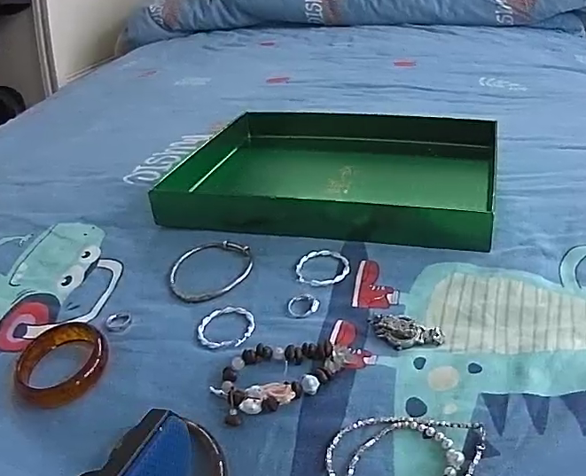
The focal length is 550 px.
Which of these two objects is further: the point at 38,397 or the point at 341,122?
the point at 341,122

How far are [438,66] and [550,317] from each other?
2.506ft

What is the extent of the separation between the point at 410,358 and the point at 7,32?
6.232ft

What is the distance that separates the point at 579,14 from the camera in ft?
4.378

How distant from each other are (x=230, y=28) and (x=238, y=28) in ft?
0.096

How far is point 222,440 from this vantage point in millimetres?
294

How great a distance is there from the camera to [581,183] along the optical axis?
0.487 meters

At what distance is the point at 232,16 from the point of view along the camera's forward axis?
1584mm

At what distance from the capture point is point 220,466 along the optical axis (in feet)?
0.911

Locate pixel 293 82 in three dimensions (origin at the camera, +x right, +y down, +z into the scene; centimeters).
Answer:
(-0.5, -26.5, 91.8)

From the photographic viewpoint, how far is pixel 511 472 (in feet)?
0.797

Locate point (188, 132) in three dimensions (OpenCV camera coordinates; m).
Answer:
(-0.146, -0.142, 0.730)

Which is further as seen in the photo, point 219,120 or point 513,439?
point 219,120

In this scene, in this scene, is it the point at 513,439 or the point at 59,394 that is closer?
the point at 513,439

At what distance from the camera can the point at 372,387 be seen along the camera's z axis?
1.005ft

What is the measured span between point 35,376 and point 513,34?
137.6 cm

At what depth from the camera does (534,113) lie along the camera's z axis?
69.3 centimetres

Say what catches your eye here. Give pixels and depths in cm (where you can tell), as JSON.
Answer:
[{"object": "metal charm", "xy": [404, 333], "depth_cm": 33.6}, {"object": "silver chain bracelet", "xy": [404, 475]}, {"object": "silver bangle", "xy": [212, 269]}, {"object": "amber bangle", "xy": [59, 363]}, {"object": "empty green tray", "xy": [320, 222], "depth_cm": 43.8}, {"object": "beaded bracelet", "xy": [276, 380]}]
